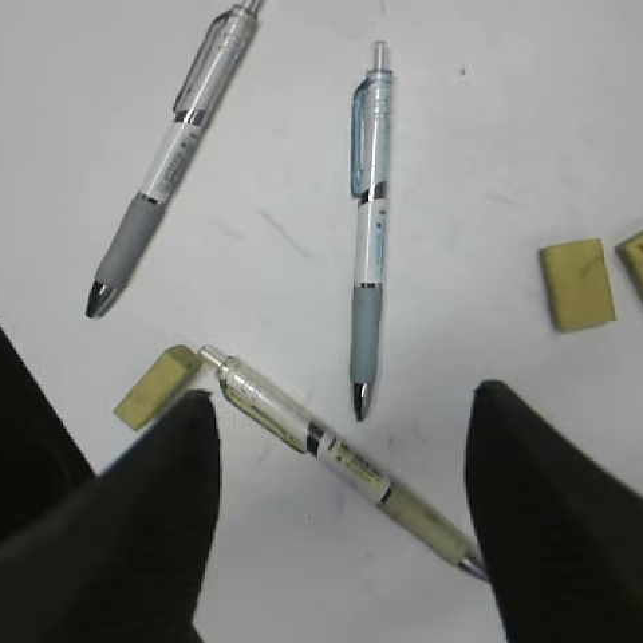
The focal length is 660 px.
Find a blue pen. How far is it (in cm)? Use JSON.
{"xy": [371, 227], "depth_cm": 25.5}
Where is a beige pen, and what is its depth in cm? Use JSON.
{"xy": [334, 456], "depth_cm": 26.1}
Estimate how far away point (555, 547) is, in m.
0.080
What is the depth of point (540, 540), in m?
0.085
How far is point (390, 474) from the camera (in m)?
0.270
